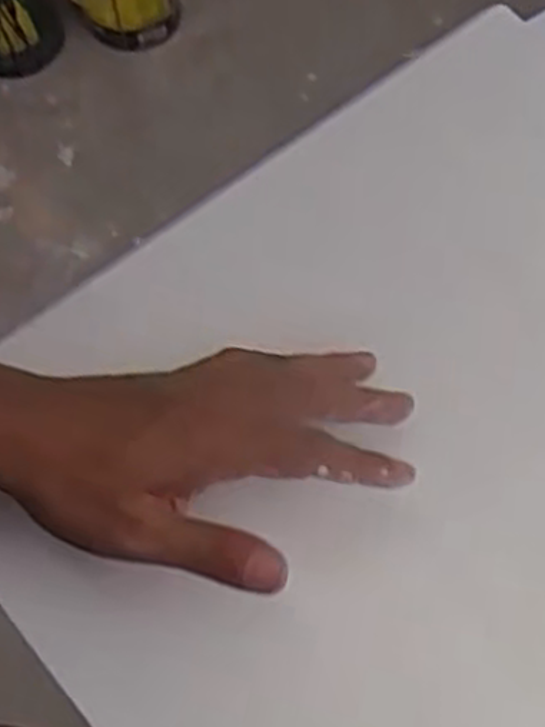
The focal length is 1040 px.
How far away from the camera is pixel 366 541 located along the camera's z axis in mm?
510

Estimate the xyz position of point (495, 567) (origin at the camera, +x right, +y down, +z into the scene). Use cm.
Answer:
(11.1, 10.2, 50.4)

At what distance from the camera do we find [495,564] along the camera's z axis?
504 mm

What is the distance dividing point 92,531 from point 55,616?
0.252 ft

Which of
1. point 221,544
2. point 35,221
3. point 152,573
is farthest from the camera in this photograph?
point 35,221

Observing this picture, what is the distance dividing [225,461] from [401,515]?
129 millimetres

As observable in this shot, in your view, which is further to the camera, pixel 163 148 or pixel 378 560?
pixel 163 148

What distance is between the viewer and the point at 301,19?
1749 mm

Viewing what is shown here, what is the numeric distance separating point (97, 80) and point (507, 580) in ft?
4.479

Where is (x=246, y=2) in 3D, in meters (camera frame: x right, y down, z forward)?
(-0.038, -0.575, 1.746)

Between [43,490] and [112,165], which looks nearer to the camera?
[43,490]

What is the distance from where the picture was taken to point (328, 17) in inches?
69.27

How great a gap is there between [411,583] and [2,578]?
0.635 feet

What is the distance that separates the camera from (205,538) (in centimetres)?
41.9

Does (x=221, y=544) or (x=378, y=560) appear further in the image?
(x=378, y=560)

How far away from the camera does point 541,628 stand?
1.602 ft

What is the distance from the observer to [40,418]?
0.427 meters

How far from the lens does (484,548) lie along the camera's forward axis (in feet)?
1.671

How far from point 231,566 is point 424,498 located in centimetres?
14.6

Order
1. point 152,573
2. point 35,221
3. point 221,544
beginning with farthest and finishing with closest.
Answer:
1. point 35,221
2. point 152,573
3. point 221,544

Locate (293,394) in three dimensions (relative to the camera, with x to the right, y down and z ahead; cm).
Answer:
(1.0, 1.4, 46.1)

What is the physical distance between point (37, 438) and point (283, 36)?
1420 millimetres

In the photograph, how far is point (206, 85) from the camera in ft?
5.529
